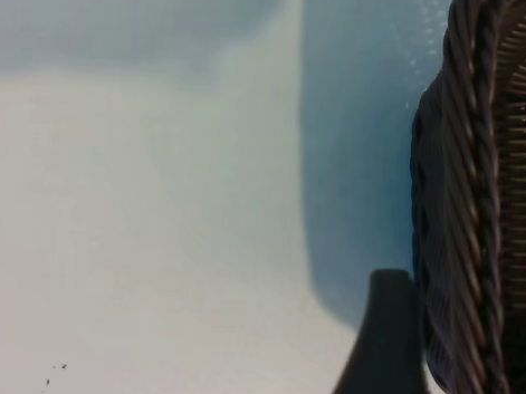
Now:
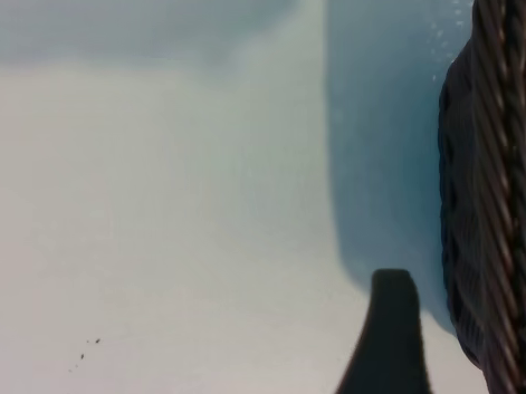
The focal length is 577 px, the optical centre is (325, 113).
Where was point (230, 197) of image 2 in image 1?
[201, 219]
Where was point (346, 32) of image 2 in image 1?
[321, 58]
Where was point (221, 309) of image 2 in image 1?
[189, 334]
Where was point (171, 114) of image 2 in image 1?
[144, 135]
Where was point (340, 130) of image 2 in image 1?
[313, 154]
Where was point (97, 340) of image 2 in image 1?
[61, 364]
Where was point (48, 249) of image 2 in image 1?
[14, 270]
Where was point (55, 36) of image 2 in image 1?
[30, 55]
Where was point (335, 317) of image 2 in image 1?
[304, 343]
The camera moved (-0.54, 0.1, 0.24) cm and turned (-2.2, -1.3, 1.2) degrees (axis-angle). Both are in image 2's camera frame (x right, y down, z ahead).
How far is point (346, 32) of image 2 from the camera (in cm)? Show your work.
Same point in image 1: (321, 58)
Lens distortion: small
With the camera's turn undone = (321, 58) rotated by (2.2, 1.3, -1.2) degrees = (333, 36)
Parallax in x = 333 - 346 = -13 px
Pixels from centre = 333 - 325 = 8 px
Depth = (focal length * move right - pixels from centre * move ahead) / parallax = (577 * (-0.54) - 8 * 0.24) / (-13) = (-311.58 - 1.92) / (-13) = -313.5 / (-13) = 24.1 cm
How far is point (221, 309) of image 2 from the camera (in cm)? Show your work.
Same point in image 1: (189, 334)
Lens distortion: small
With the camera's turn undone = (189, 334) rotated by (2.2, 1.3, -1.2) degrees = (209, 311)
Parallax in x = 209 - 221 = -12 px
Pixels from centre = 209 - 325 = -116 px
Depth = (focal length * move right - pixels from centre * move ahead) / parallax = (577 * (-0.54) - (-116) * 0.24) / (-12) = (-311.58 - (-27.84)) / (-12) = -283.74 / (-12) = 23.6 cm
